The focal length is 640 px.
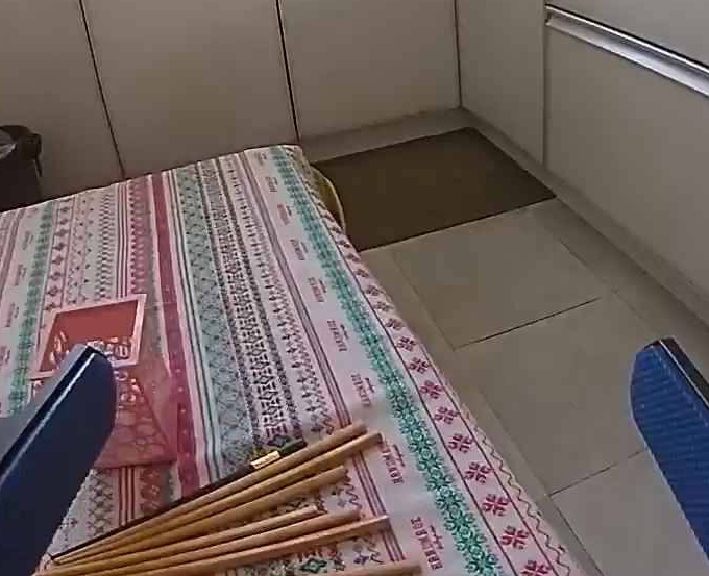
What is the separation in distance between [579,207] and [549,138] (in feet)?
0.50

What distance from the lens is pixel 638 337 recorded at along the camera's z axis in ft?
3.06

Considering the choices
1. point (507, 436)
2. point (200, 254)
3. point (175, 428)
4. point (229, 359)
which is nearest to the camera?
point (175, 428)

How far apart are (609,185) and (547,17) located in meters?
0.32

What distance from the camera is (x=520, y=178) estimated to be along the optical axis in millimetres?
1363

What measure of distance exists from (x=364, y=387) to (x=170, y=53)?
1024mm

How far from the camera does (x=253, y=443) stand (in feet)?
1.49

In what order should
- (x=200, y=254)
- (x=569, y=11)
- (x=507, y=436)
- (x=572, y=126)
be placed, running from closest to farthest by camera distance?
(x=200, y=254), (x=507, y=436), (x=569, y=11), (x=572, y=126)

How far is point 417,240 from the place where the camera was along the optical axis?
4.029 ft

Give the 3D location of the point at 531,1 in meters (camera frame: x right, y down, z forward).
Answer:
(0.324, -0.513, 1.053)

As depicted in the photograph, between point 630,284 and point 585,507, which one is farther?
point 630,284

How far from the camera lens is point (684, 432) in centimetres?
9.4

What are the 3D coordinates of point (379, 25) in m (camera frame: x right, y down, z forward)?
(0.053, -0.580, 1.343)

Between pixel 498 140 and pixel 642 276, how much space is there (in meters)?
0.54

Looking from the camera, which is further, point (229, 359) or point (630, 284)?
point (630, 284)

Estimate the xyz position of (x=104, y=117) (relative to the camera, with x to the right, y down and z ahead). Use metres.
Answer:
(-0.545, -0.354, 1.284)

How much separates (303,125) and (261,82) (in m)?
0.15

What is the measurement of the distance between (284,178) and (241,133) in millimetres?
680

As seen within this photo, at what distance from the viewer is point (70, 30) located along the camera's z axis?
3.792ft

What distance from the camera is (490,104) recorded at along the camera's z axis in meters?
1.37

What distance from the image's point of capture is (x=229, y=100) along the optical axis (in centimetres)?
134.9

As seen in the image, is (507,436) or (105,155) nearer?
(507,436)

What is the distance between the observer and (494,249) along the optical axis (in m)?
1.17
